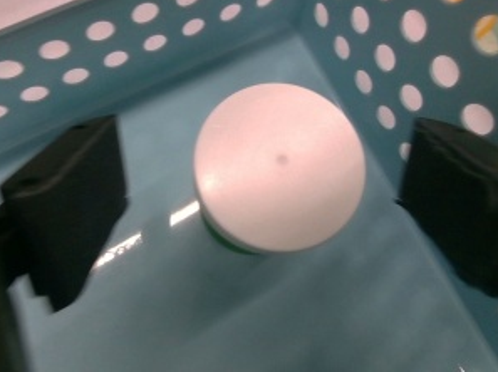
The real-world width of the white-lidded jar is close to 39 mm.
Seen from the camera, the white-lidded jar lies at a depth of 84 mm.
